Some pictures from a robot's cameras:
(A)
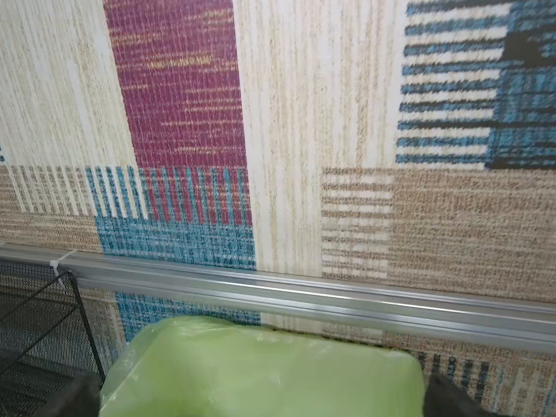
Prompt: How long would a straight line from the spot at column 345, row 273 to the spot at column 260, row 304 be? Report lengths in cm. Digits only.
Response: 9.3

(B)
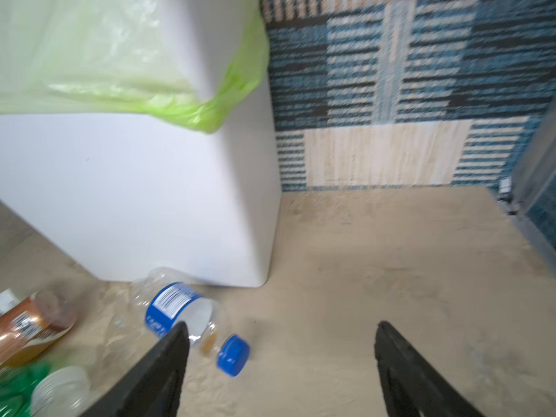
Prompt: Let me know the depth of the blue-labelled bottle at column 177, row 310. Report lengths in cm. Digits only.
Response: 24.7

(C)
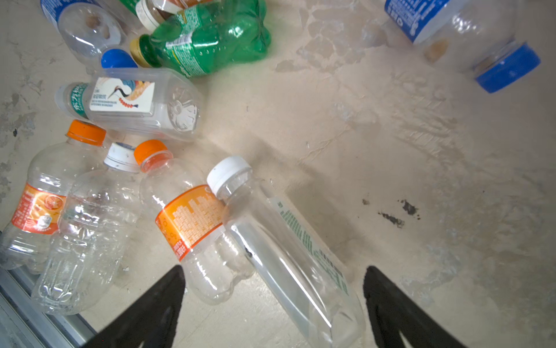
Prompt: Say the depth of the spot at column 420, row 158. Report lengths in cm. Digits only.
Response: 18.5

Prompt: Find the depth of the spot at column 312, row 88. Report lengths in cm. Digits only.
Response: 20.9

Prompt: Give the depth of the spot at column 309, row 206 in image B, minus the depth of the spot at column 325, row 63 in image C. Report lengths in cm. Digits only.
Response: 20.2

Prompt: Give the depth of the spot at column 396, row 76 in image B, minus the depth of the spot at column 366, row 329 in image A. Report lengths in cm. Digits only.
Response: -5.1

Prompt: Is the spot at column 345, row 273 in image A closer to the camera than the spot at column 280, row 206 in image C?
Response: no

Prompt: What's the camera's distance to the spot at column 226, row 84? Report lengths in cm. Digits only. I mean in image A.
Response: 31.2

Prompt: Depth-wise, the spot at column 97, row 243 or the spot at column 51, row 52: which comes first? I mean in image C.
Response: spot at column 97, row 243

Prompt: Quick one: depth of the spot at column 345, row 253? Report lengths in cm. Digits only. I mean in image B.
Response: 33.4

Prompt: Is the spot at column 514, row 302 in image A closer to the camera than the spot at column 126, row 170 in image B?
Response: no

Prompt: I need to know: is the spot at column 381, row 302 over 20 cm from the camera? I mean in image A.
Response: yes

